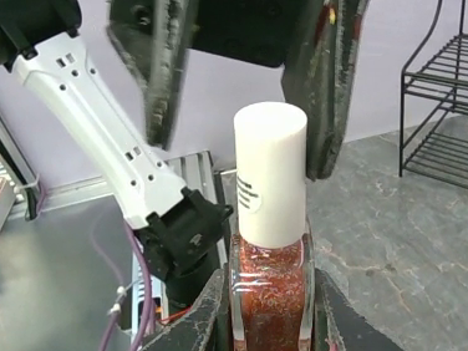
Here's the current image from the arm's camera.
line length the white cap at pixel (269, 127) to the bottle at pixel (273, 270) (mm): 34
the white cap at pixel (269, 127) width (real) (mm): 14
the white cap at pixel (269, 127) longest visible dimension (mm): 33
